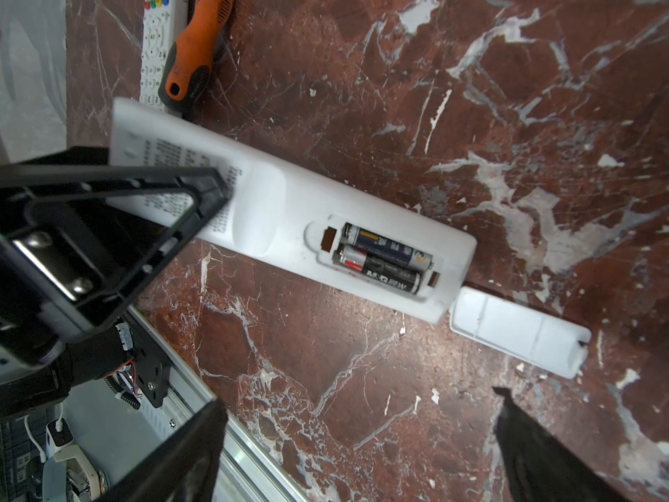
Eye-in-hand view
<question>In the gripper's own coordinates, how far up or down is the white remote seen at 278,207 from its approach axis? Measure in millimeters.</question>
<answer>up 44 mm</answer>
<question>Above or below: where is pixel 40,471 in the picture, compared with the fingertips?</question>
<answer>below</answer>
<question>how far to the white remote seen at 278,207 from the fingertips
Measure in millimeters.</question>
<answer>approx. 90 mm</answer>
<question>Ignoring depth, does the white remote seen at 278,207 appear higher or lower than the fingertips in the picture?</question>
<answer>higher</answer>
